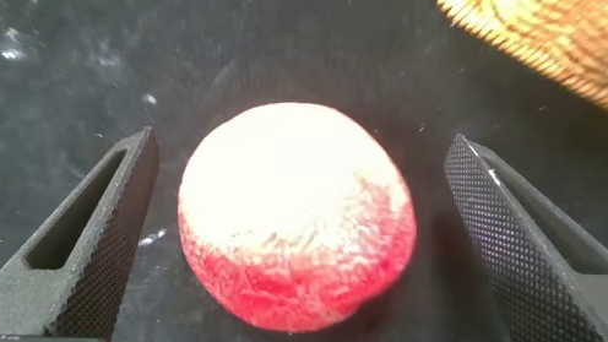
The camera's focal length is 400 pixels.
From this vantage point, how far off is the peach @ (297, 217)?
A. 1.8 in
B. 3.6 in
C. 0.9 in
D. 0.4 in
B.
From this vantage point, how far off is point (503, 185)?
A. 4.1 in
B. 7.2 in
A.
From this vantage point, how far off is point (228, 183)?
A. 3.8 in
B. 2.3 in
A.
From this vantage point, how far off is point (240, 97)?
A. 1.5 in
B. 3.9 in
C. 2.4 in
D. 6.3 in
D.
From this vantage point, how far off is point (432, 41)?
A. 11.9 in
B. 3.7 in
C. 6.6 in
C.
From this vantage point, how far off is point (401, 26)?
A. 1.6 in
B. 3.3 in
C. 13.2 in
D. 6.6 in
D.
